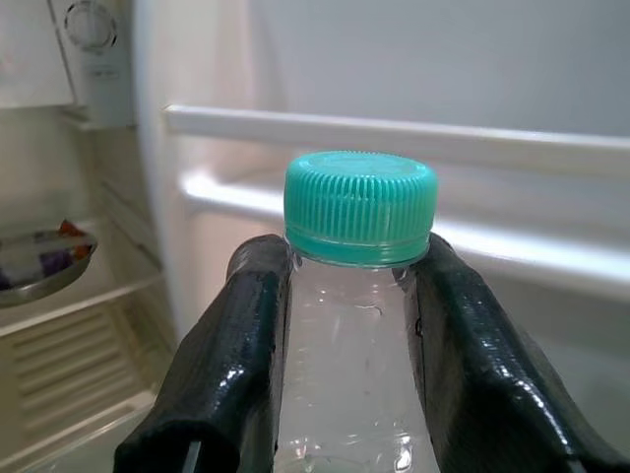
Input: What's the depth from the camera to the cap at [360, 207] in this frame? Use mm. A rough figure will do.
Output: 70 mm
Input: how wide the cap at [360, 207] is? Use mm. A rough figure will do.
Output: 30 mm
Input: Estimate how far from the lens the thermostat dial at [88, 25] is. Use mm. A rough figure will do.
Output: 338 mm
